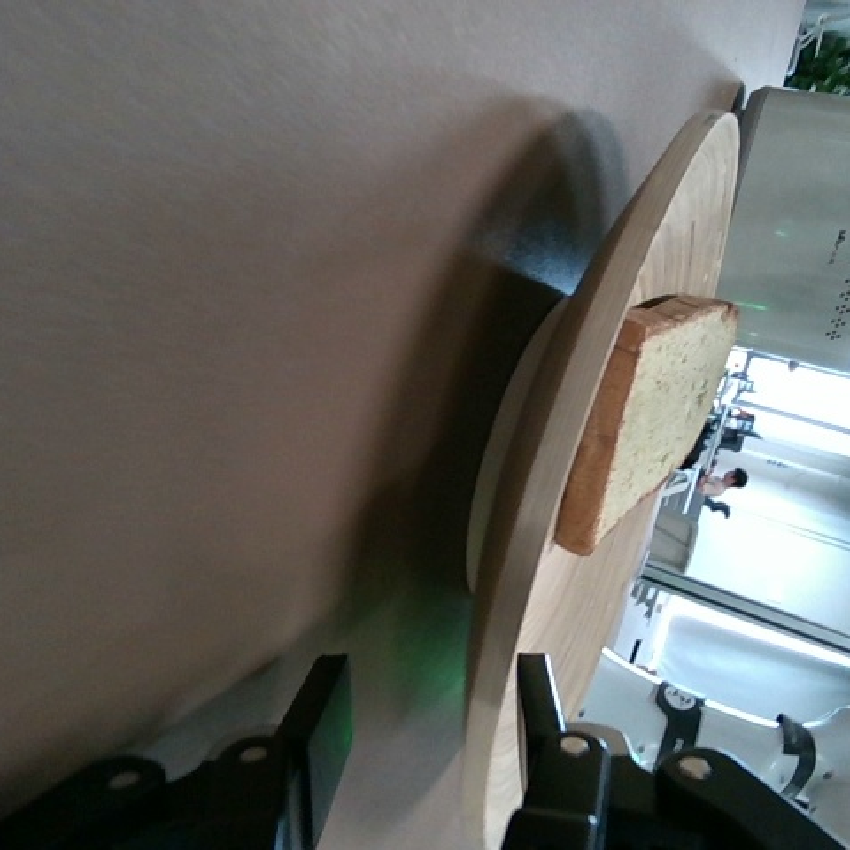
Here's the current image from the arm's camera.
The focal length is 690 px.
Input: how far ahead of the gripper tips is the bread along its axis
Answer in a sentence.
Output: Looking down the gripper's axis, the fingertips are behind the bread by 10.1 centimeters.
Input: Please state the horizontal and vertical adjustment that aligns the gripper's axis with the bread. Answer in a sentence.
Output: Getting the TCP in line with the bread takes 8.2 centimeters right and 7.7 centimeters up.
